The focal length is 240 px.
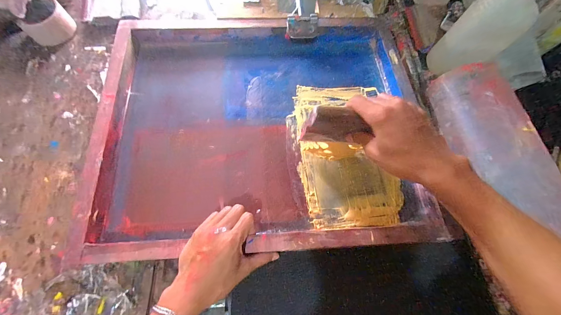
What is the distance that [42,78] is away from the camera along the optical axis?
0.462 meters

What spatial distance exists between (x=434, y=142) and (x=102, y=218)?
1.478ft

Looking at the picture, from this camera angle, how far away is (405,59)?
55.2 centimetres

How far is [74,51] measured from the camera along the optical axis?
49.1 cm

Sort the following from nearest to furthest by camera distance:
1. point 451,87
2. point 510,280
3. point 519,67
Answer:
point 510,280 → point 451,87 → point 519,67

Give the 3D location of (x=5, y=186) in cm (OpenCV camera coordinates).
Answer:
(-44.4, 4.7, 38.4)

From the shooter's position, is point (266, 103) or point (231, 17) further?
point (231, 17)

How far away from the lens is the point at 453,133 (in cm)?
41.5

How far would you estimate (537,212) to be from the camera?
34.2 cm

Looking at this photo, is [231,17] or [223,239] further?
[231,17]

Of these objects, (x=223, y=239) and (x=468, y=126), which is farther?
(x=468, y=126)

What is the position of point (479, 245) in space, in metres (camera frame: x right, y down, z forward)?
(0.207, 0.091, 0.247)

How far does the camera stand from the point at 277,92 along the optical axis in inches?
18.23

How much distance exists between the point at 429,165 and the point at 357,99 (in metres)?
0.109

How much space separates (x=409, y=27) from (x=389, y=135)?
44.0 cm

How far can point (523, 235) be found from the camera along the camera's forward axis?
8.95 inches

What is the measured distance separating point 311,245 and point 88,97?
1.587ft

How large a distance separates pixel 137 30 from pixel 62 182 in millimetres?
318

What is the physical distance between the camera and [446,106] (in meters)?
0.420

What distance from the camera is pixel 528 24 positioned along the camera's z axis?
39.3 cm

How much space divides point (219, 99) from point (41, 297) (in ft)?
1.297

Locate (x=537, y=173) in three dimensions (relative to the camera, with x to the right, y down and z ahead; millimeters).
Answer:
(375, 24, 348)

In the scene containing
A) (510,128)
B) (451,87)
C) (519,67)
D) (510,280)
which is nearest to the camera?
(510,280)
